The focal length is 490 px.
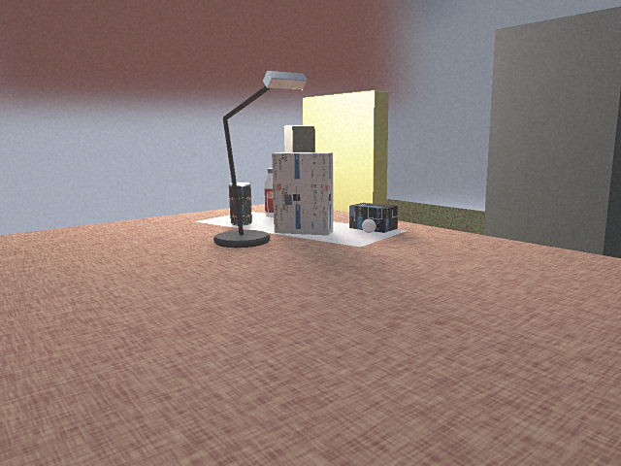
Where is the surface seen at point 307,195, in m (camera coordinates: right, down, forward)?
(-0.009, -0.099, 1.303)

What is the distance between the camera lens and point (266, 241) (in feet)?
3.986

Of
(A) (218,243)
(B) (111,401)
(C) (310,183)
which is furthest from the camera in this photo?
(C) (310,183)

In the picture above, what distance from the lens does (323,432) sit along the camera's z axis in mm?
449

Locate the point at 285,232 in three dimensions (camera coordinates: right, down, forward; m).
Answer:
(-0.068, -0.001, 1.341)

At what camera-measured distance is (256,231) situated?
4.212 feet

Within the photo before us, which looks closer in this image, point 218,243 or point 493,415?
point 493,415

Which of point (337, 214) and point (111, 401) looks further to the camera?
point (337, 214)

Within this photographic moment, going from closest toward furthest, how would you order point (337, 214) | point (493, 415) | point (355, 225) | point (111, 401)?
point (493, 415), point (111, 401), point (355, 225), point (337, 214)

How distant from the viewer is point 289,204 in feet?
4.337

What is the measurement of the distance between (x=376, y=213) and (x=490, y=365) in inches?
31.10

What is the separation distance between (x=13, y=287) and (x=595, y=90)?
2.061 m

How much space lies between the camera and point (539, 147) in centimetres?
212.8

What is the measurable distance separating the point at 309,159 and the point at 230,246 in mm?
309

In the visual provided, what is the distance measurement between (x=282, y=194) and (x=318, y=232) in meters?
0.141

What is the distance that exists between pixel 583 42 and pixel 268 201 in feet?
4.650

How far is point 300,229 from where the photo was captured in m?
1.327

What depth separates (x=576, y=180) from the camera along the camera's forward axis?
2026 mm

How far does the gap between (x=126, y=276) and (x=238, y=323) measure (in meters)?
0.358

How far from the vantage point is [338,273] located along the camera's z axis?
95.7cm

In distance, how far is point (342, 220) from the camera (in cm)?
152.4

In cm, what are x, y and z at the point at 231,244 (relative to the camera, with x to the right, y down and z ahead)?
(-18.9, 2.7, 117.7)

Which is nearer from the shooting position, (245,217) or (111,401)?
(111,401)
